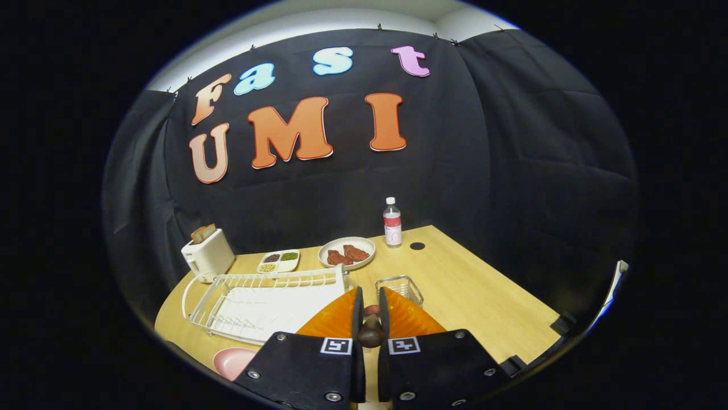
- How far is the round white bowl at pixel x=347, y=252 from me, looking through this camera?
- 617 millimetres
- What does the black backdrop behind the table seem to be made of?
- It seems to be made of fabric.
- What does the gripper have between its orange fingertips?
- A small, dark brownish rounded object
- Between the white three-compartment dish at pixel x=278, y=261 and the light wooden table at pixel x=472, y=295, what's the distance?
- 604 millimetres
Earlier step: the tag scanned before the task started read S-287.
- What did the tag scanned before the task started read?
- The tag read S-287.
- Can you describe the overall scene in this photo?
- A fisheye view shows a light wooden table with a toaster, a white dish rack, plates of food and a bottle on it. Behind the table hangs a black curtain with large colorful letters reading "Fast UMI". A gripper with orange fingertips reaches in from the bottom of the view.
